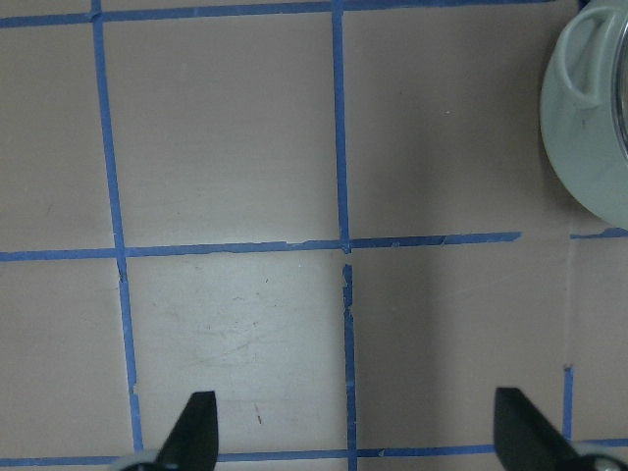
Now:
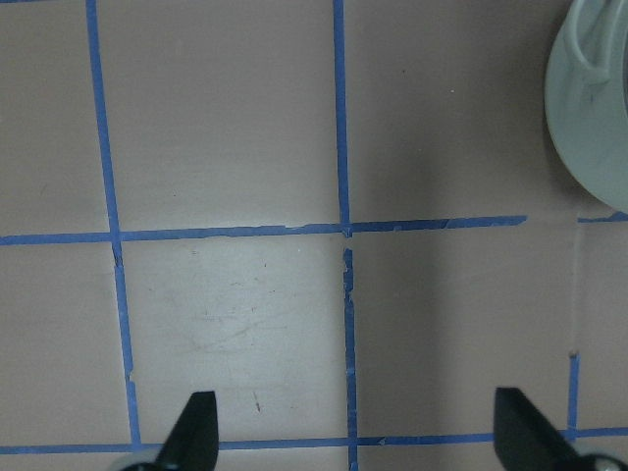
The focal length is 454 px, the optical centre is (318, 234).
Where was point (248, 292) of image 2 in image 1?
[250, 307]
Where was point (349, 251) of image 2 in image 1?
[349, 267]
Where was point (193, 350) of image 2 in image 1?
[196, 364]
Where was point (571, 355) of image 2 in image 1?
[565, 368]
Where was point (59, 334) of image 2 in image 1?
[64, 348]
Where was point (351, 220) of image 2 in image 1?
[351, 236]
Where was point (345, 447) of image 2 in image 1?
[345, 459]
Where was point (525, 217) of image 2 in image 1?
[519, 233]
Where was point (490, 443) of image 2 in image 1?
[488, 453]
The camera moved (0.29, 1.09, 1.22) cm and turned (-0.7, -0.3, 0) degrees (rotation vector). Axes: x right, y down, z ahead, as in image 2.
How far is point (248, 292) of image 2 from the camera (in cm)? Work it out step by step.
Match in image 1: (250, 307)
Lens distortion: small
With the camera's turn undone = (250, 307) rotated by (0.7, 0.3, 0) degrees = (253, 301)
Parallax in y = 301 - 292 = 9 px, too small to triangulate
Depth ≈ 48.2 cm
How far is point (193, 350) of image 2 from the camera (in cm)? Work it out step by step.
Match in image 1: (196, 364)
Lens distortion: small
With the camera's turn undone = (196, 364) rotated by (0.7, 0.3, 0) degrees = (199, 358)
Parallax in y = 358 - 350 = 8 px, too small to triangulate
Depth ≈ 49.3 cm
